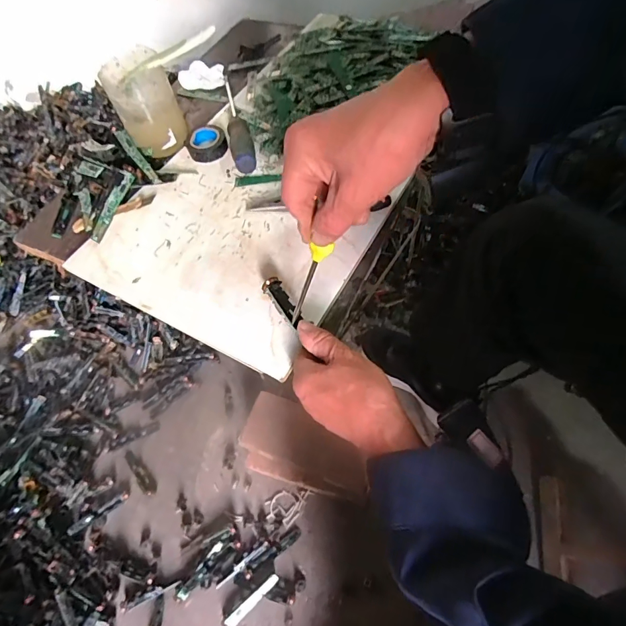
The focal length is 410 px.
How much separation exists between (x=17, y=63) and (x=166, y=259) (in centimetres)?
112.4

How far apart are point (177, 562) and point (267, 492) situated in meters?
0.179

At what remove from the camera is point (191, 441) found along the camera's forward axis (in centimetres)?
78.6

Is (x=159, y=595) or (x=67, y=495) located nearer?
(x=159, y=595)

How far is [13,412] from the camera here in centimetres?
80.2

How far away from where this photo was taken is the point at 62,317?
89.5 cm

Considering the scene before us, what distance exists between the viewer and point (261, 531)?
698 mm

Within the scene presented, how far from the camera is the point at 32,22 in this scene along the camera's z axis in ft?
3.472

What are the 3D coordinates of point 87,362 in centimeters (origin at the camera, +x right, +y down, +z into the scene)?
(-47.0, 10.4, 85.9)

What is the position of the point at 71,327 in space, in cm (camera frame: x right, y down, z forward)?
(-50.3, 3.0, 85.6)

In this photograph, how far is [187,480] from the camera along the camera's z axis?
2.479 ft

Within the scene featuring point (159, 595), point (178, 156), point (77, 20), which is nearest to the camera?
point (178, 156)

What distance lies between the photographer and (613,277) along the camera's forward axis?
36.4 cm

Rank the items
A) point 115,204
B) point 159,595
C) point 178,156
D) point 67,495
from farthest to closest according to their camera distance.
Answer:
1. point 67,495
2. point 159,595
3. point 178,156
4. point 115,204

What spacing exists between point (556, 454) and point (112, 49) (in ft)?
4.755

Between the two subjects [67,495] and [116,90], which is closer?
[116,90]

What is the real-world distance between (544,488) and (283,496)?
1.430ft

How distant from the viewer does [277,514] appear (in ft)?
2.345

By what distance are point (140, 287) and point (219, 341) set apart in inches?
4.32

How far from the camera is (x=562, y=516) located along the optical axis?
2.096 feet

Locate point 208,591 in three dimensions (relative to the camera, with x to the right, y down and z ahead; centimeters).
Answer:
(-16.7, 44.6, 65.9)

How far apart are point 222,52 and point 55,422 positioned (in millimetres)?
731
